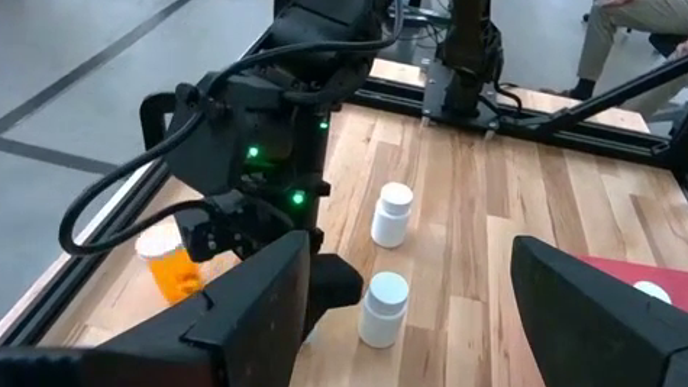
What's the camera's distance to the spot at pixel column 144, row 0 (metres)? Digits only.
3.075
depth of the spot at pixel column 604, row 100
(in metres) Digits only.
0.691
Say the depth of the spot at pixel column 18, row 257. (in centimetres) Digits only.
151.6
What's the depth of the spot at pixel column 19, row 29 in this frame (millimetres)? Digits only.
2608
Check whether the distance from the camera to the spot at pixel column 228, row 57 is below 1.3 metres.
Nope
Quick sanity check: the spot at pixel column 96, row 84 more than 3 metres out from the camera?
Nope
